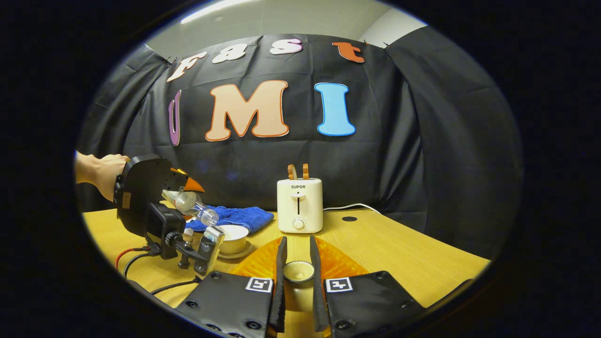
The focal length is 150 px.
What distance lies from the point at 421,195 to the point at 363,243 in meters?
0.48

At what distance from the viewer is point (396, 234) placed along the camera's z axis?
31.5cm

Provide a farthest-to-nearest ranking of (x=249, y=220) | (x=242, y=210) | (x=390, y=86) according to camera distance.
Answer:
(x=390, y=86) → (x=242, y=210) → (x=249, y=220)

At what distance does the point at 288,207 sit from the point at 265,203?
0.934 ft

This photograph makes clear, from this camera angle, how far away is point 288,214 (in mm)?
389

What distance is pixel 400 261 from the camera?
0.19 m

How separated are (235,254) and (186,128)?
0.70 meters

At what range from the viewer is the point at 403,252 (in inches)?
8.55

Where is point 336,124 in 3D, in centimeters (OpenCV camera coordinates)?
(15.3, -23.6, 59.8)

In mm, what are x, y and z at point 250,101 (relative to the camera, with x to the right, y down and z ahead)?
(-224, -360, 567)

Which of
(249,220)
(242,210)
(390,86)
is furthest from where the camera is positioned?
(390,86)

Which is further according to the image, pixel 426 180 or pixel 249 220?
pixel 426 180

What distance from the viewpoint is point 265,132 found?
590 mm

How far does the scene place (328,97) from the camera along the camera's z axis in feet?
1.96

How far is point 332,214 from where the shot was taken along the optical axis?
0.58 meters

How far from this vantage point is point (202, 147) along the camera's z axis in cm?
57.4

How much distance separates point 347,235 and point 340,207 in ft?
0.89

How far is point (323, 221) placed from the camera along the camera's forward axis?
0.51 meters

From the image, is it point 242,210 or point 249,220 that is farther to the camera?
point 242,210

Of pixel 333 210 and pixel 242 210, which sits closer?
pixel 242 210

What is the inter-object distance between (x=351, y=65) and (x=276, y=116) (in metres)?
0.57

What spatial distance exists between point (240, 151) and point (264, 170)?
0.14 m

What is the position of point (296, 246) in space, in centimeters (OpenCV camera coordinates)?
(-1.2, 20.1, 32.0)
